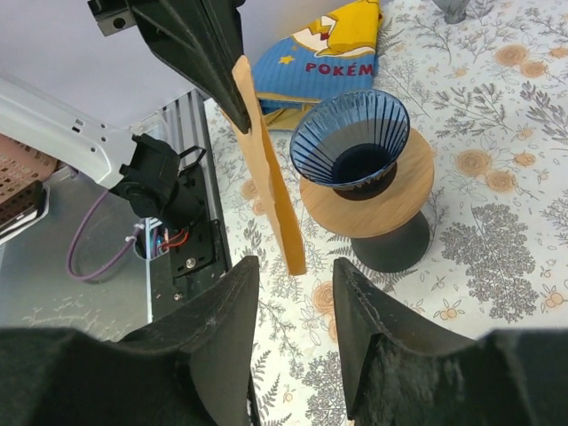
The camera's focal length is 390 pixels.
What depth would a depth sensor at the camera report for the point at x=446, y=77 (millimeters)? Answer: 536
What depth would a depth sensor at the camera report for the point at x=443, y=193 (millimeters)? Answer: 452
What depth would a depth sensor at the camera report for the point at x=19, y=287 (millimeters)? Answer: 693
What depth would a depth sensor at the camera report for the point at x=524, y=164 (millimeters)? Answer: 428
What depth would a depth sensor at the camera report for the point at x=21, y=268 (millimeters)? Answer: 717
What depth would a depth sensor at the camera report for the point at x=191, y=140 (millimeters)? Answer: 697
